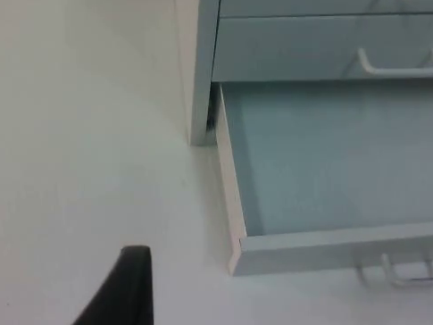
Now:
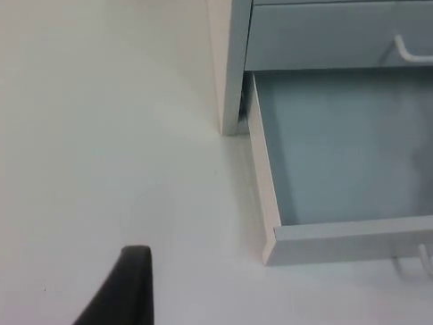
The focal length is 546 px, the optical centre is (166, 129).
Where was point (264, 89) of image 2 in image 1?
[232, 100]
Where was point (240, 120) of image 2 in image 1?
[208, 130]
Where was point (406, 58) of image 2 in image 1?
[369, 71]
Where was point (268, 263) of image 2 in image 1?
[234, 274]
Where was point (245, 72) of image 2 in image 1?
[213, 83]
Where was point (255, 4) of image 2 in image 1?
[221, 17]
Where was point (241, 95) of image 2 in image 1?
[209, 105]
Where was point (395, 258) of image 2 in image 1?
[359, 267]
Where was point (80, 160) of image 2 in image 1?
[47, 170]
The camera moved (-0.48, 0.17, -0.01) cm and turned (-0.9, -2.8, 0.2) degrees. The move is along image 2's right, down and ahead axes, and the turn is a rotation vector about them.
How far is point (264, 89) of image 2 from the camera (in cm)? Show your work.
In image 1: (232, 100)
Lens distortion: small
Without the rotation = (232, 100) rotated by (0.9, 2.8, -0.2) degrees = (259, 91)
Parallax in x = 259 - 264 = -5 px, too small to triangulate
Depth ≈ 57.3 cm
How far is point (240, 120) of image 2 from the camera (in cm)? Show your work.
In image 1: (208, 130)
Lens distortion: small
Without the rotation = (208, 130) rotated by (0.9, 2.8, -0.2) degrees = (235, 121)
Parallax in x = 235 - 240 = -5 px, too small to triangulate
Depth ≈ 55.0 cm
